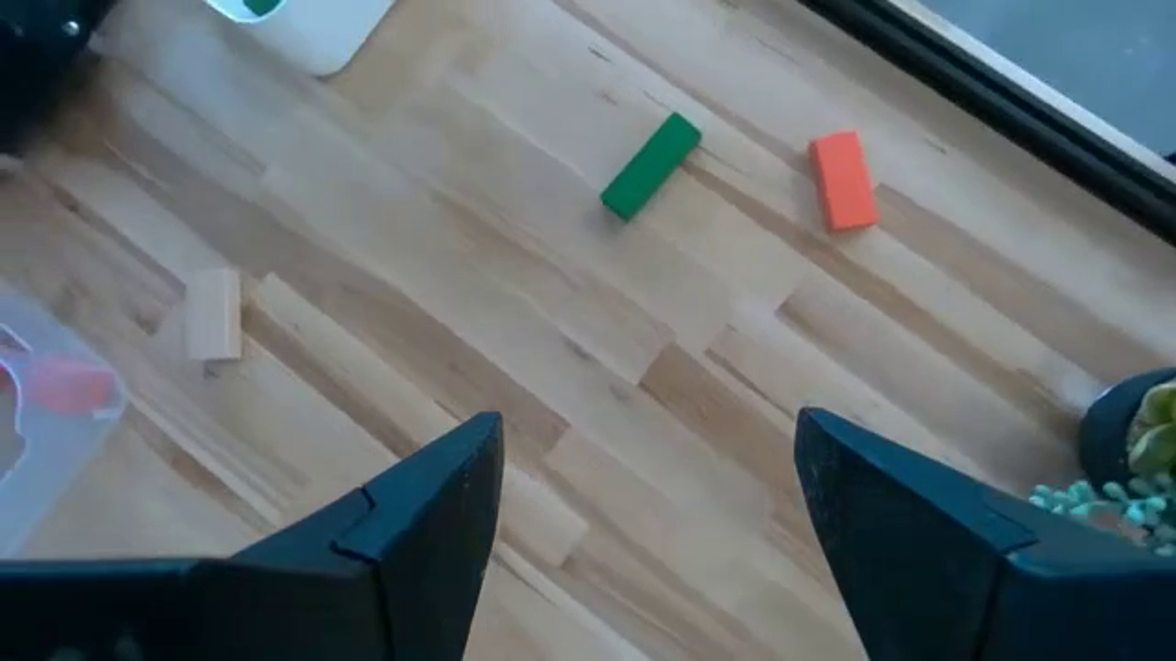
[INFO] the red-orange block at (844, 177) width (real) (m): 0.03
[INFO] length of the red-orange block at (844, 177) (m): 0.06
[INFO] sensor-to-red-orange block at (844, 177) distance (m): 0.38
